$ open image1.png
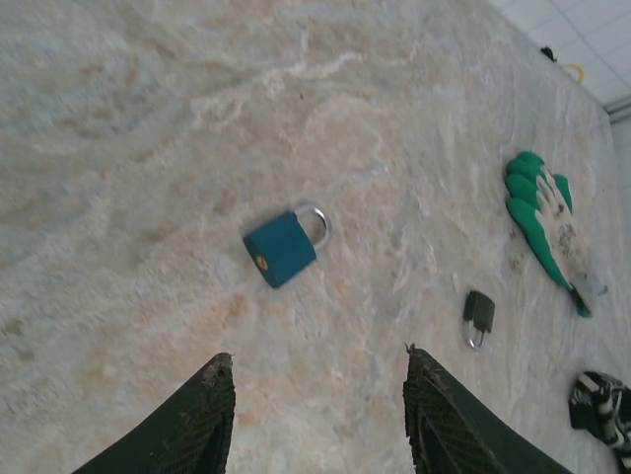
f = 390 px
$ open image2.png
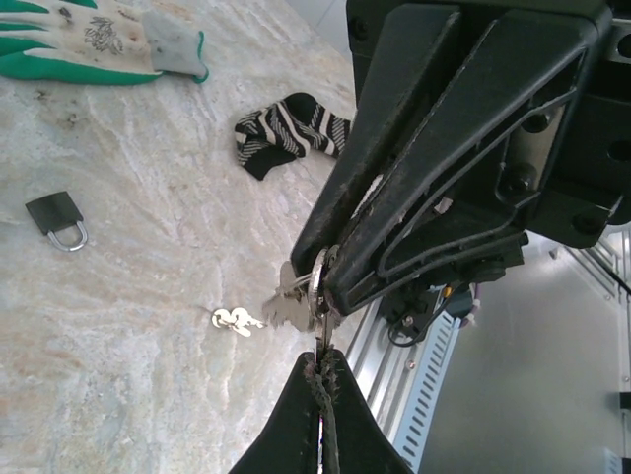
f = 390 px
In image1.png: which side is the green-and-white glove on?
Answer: right
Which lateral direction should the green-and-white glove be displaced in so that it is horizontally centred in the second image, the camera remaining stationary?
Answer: right
